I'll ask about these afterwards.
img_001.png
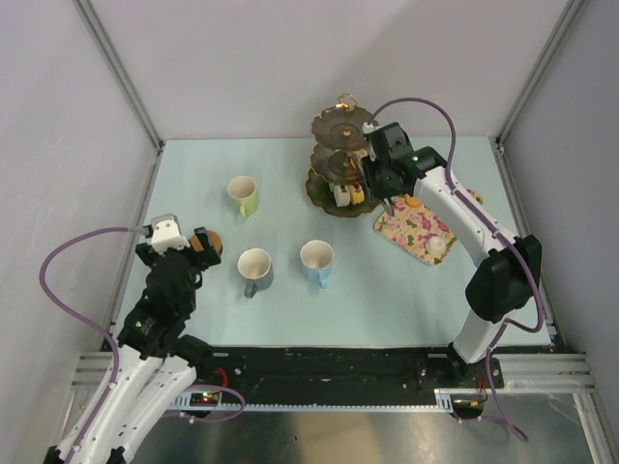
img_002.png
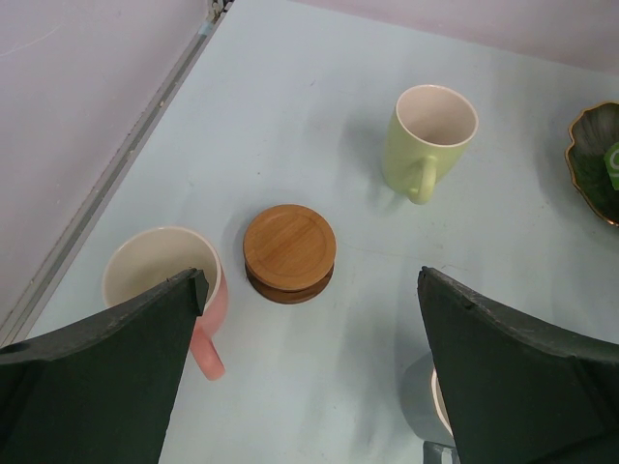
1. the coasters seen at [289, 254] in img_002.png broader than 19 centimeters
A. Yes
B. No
B
